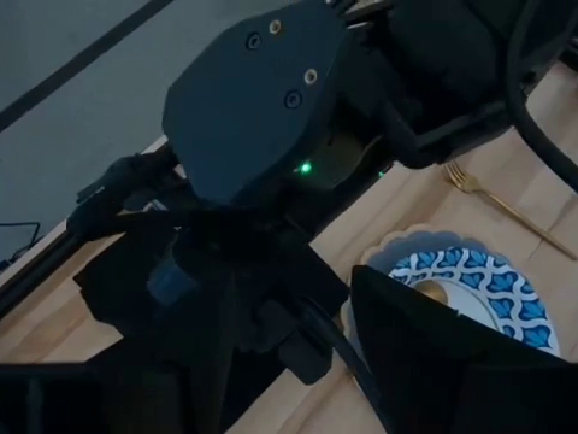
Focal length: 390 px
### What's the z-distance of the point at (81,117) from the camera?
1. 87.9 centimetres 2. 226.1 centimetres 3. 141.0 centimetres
3.

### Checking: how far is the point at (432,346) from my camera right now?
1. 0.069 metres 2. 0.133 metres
1.

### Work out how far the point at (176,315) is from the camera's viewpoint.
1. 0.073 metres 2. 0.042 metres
1.

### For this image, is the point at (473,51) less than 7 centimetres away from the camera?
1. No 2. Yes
1.

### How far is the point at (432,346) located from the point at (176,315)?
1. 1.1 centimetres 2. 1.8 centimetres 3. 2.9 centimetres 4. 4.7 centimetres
4.

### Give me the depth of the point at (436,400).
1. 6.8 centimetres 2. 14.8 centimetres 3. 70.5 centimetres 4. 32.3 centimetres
1.

